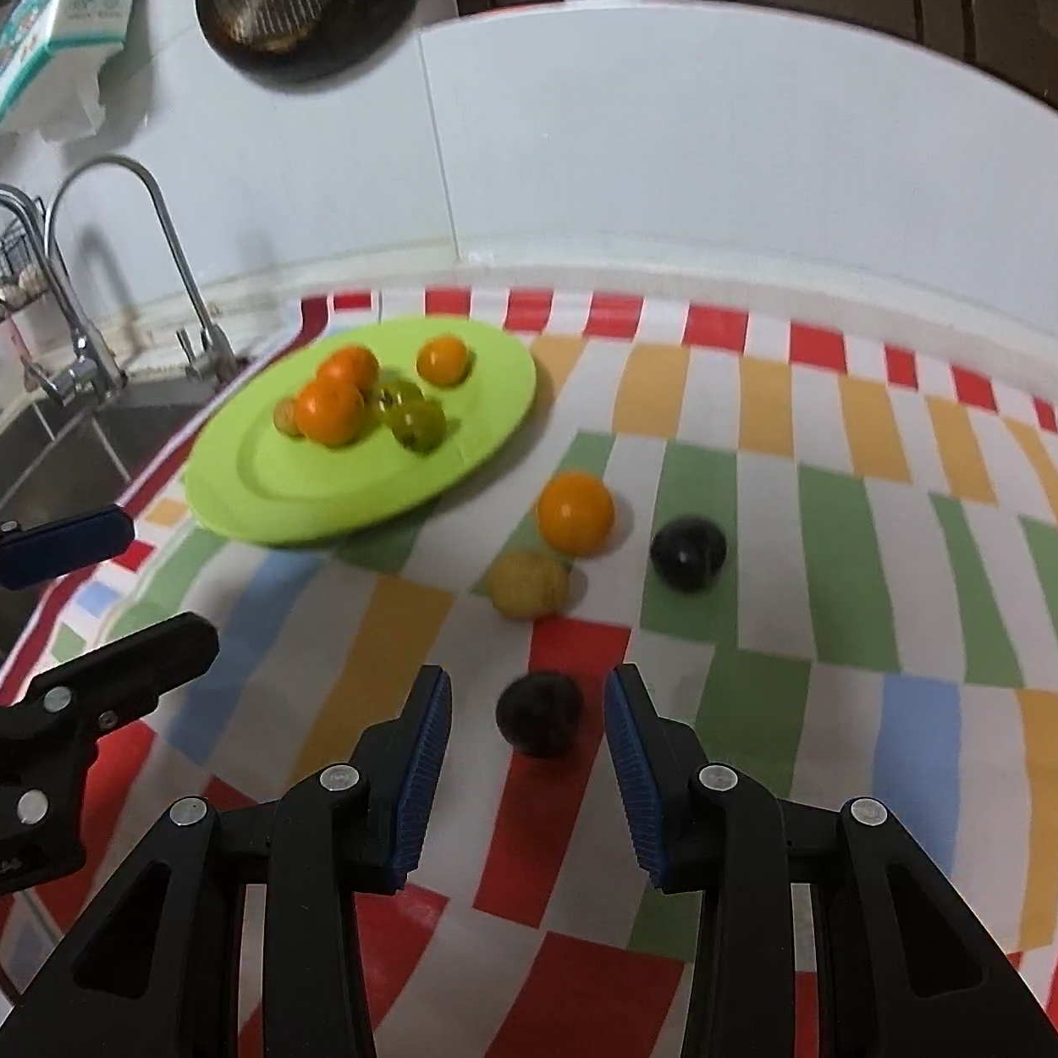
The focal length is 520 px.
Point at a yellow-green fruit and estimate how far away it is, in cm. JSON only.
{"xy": [526, 582], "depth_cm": 18.3}
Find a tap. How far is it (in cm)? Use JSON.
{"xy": [94, 368], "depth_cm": 45.3}
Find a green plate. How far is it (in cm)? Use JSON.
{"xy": [263, 487], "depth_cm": 26.3}
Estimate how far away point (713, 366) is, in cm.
30.4
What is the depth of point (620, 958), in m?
0.111
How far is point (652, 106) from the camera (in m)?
0.244
